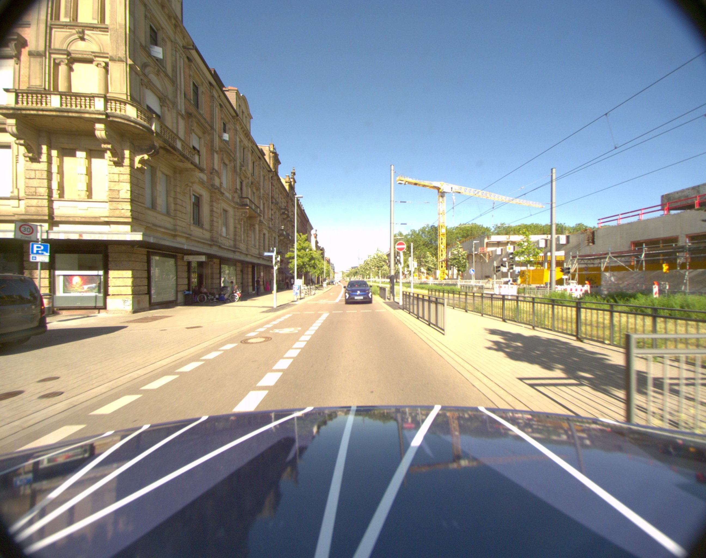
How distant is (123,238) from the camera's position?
9467mm

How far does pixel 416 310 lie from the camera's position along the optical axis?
365 inches

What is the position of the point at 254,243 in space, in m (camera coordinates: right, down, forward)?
(-11.44, -4.37, 28.29)

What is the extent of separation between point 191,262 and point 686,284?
33.7m

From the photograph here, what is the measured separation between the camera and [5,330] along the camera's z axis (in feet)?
17.8

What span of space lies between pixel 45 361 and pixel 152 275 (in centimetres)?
804

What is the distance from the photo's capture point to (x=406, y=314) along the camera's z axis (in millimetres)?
11475

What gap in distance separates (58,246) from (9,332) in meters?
7.03

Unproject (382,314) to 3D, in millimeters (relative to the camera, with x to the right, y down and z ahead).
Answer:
(1321, 1580, 11842)

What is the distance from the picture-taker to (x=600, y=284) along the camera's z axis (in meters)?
25.8

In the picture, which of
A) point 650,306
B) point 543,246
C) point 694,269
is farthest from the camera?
point 543,246

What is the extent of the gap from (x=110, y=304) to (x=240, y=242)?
43.0 feet

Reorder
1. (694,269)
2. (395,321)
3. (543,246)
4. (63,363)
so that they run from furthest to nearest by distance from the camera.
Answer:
(543,246)
(694,269)
(395,321)
(63,363)

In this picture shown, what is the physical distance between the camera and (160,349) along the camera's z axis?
6311mm

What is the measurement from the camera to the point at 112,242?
9403 millimetres

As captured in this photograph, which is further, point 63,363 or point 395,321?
point 395,321

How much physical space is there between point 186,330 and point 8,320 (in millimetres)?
3962

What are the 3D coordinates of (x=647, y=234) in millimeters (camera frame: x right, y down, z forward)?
(28942, -4705, 24510)

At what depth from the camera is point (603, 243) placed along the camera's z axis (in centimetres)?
2867

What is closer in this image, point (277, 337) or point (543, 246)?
point (277, 337)

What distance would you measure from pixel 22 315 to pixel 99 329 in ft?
11.8

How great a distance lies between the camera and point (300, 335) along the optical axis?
7620 mm

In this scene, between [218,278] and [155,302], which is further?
[218,278]
